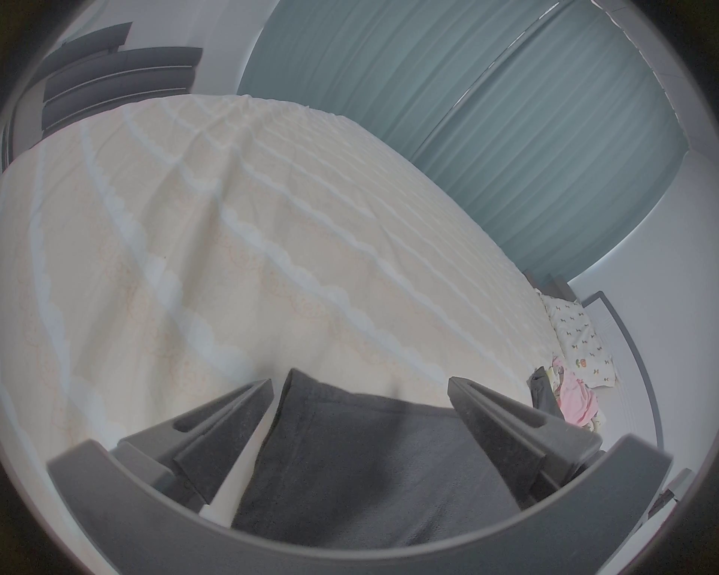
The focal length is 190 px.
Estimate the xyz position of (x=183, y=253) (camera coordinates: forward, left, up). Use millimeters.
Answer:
(98, 112, 22)

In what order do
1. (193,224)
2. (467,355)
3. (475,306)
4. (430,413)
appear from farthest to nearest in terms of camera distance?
(475,306)
(467,355)
(430,413)
(193,224)

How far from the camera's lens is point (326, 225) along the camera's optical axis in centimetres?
19.9

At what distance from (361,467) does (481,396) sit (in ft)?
0.27

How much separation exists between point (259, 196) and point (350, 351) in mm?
168

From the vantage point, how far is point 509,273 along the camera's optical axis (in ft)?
2.30

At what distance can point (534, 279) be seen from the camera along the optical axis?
1247mm

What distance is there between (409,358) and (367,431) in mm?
73

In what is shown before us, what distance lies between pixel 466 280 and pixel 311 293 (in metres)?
0.31

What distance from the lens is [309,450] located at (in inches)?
3.28

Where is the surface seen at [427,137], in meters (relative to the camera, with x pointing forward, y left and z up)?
(1.046, -0.457, 0.993)

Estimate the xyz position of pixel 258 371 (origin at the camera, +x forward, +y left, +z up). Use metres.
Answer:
(0.095, 0.055, -0.046)

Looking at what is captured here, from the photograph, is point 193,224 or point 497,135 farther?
point 497,135

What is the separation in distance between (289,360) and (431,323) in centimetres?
15.6

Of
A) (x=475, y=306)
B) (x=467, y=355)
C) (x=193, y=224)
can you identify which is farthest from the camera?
(x=475, y=306)

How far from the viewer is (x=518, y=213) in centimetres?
109.2

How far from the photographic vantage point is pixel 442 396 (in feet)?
0.51

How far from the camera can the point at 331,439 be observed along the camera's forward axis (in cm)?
9.3

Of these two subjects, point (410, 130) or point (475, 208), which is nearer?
point (410, 130)

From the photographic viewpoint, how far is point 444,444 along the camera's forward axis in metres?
0.12

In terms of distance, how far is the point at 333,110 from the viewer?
112.2cm

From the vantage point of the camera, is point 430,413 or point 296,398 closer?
point 296,398

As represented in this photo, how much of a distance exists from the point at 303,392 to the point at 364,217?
0.728 feet
